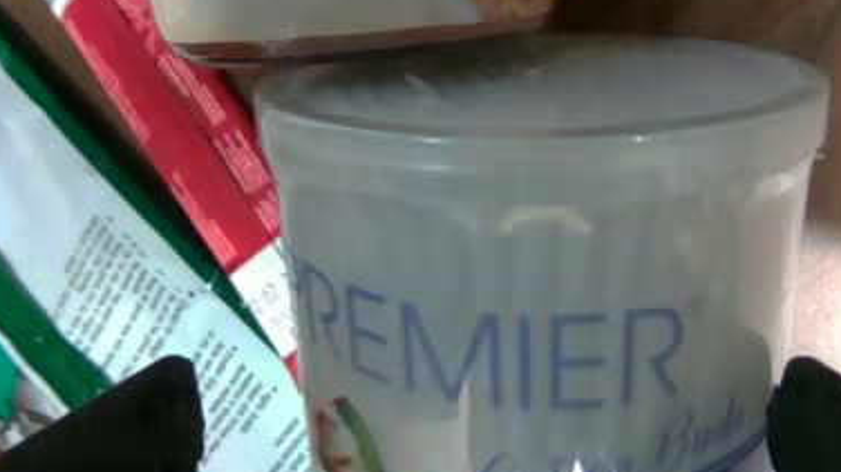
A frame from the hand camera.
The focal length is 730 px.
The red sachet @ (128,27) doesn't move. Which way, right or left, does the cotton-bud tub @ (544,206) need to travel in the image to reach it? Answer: Left.
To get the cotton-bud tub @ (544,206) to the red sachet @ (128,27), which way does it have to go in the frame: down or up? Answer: Up.
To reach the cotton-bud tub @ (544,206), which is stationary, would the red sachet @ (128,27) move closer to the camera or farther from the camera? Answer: Closer.
